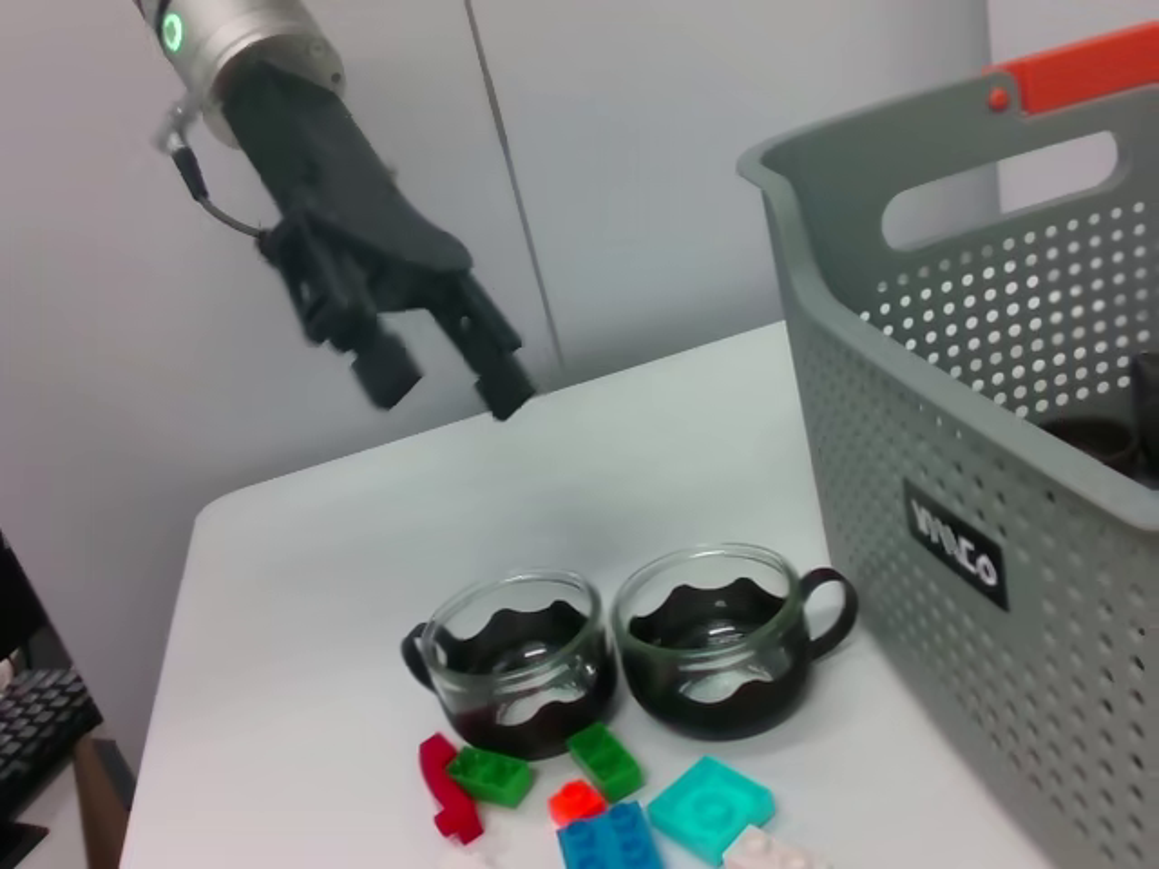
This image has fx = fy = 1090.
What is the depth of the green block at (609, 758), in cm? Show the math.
Physical size ≈ 1.6 cm
Opposite edges: (589, 775), (623, 748)
Size in the image = sqrt((623 - 589)^2 + (775 - 748)^2) = 43 px
Distance = focal length * physical size / size in the image = 1090 * 1.6 / 43 = 40.6 cm
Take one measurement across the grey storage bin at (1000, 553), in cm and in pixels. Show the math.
Physical size ≈ 26.2 cm
Opposite edges: (949, 87), (949, 735)
Size in the image = 735 - 87 = 648 px
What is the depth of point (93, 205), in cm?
67.0
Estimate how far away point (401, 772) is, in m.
0.453
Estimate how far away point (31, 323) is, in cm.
69.2
